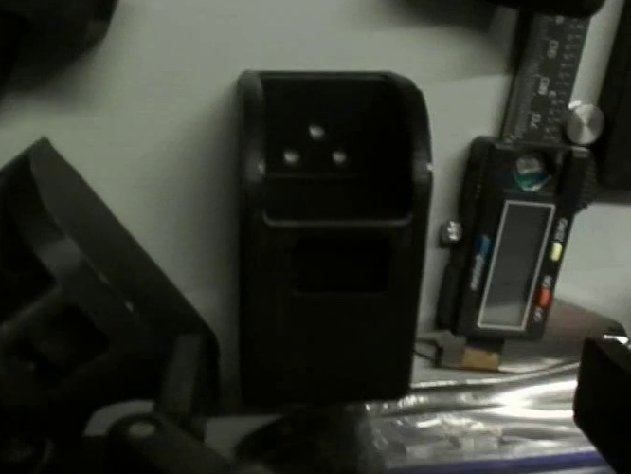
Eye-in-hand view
Distance, the shiny plastic bag @ (489, 432) to the upright-looking black block @ (332, 300)?
a) 23.2 centimetres b) 8.1 centimetres c) 13.7 centimetres d) 4.8 centimetres
Answer: b) 8.1 centimetres
Distance, the digital caliper @ (517, 251) to the similar black block @ (62, 269)?
a) 58.9 centimetres b) 27.5 centimetres c) 126.1 centimetres d) 12.9 centimetres
Answer: d) 12.9 centimetres
Is the width of the upright-looking black block @ (332, 300) above 9.9 centimetres?
a) No b) Yes
Answer: a) No
How long is the upright-looking black block @ (332, 300), as best you can tell?
a) 17.3 centimetres b) 8.8 centimetres
Answer: b) 8.8 centimetres
